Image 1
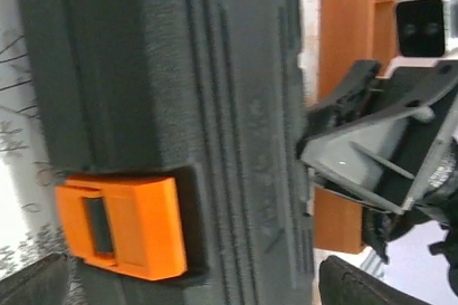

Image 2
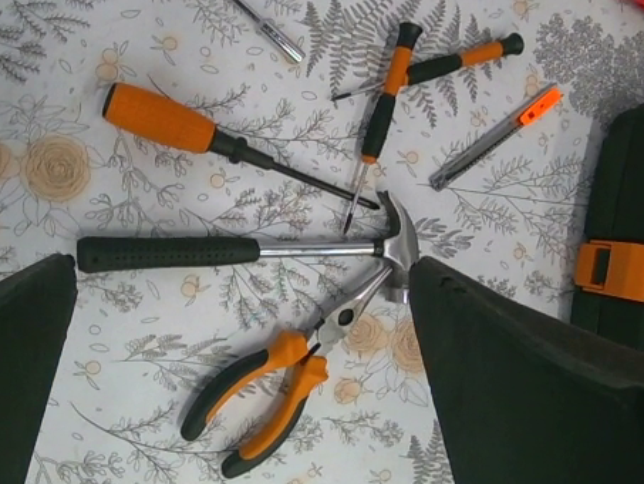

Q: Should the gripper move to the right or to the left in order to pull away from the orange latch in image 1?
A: right
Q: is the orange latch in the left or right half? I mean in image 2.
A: right
